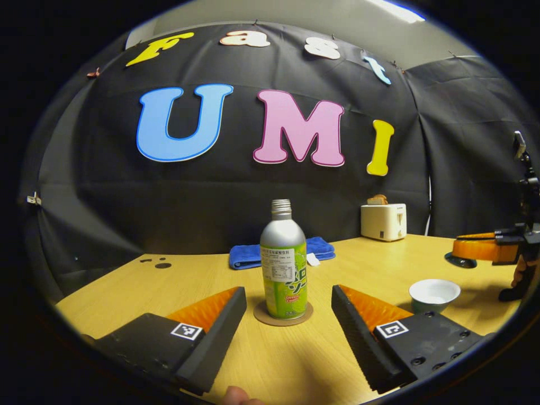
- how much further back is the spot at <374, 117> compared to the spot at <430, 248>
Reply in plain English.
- Measured from the camera, the spot at <374, 117> sits behind the spot at <430, 248> by 23.2 cm.
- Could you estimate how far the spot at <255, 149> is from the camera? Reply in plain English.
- The depth of the spot at <255, 149> is 57.8 cm.
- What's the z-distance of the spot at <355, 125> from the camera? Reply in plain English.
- The camera sees the spot at <355, 125> at a depth of 66.1 cm.
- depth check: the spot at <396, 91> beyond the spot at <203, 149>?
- yes
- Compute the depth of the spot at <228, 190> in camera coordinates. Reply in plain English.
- The distance from the camera to the spot at <228, 190> is 58.4 cm.
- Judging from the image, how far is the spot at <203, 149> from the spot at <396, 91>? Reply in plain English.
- The distance from the spot at <203, 149> to the spot at <396, 91> is 111.8 cm.
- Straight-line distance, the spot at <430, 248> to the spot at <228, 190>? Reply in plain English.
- The distance of the spot at <430, 248> from the spot at <228, 190> is about 75.3 cm.
